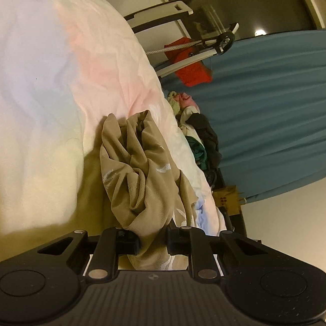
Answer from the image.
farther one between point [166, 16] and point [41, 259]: Point [166, 16].
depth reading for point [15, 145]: 11 centimeters.
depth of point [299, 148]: 161 centimeters.
